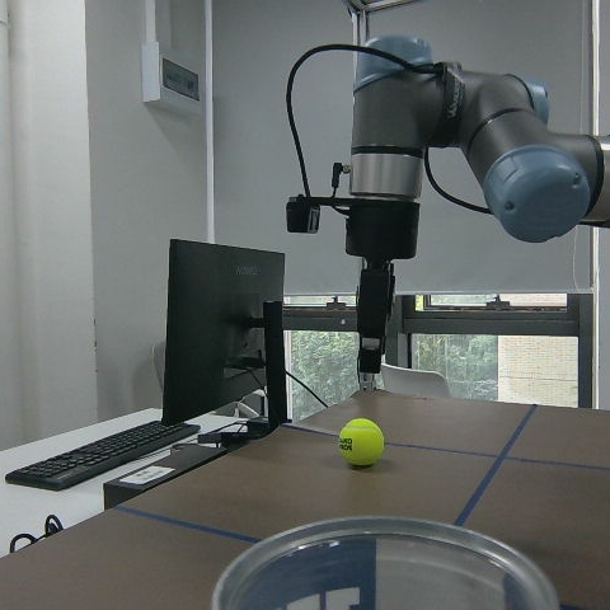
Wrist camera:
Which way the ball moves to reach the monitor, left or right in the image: left.
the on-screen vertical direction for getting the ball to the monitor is up
